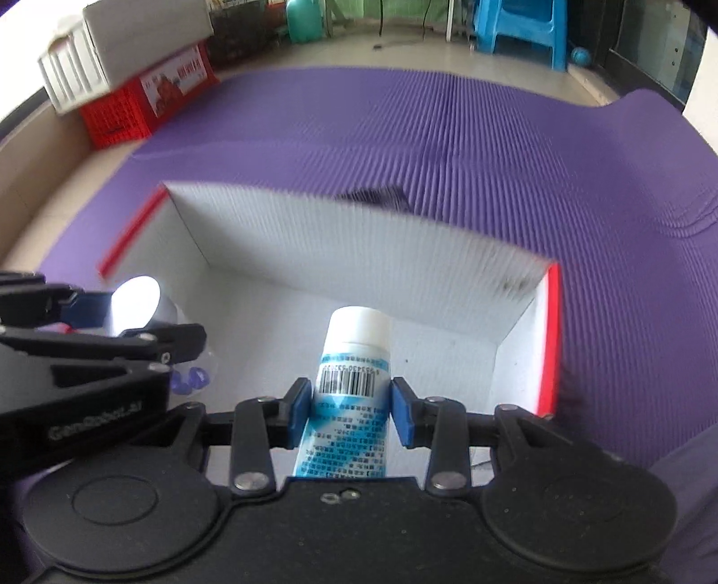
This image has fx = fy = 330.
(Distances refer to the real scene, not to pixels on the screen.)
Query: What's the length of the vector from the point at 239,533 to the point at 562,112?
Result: Approx. 84.1 cm.
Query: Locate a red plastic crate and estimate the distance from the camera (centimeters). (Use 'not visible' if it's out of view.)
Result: 135,108, 53.6 cm
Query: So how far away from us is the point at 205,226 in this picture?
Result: Approx. 25.1 cm.
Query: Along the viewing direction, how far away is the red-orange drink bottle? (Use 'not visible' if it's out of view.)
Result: not visible
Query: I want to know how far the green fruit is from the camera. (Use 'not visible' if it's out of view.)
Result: not visible
